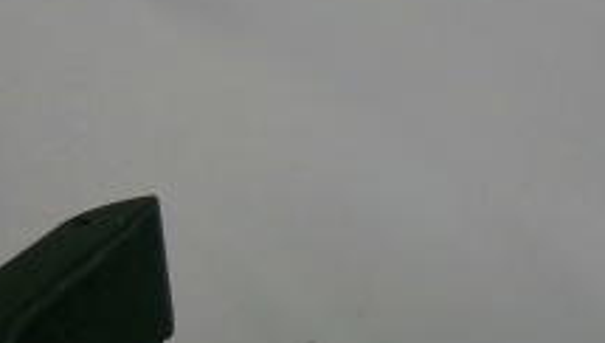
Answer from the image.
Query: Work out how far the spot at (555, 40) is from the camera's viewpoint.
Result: 258 mm from the camera.
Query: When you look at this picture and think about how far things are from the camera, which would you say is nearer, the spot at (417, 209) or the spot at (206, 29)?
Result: The spot at (417, 209), it seems.
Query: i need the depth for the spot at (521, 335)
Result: 169 mm.
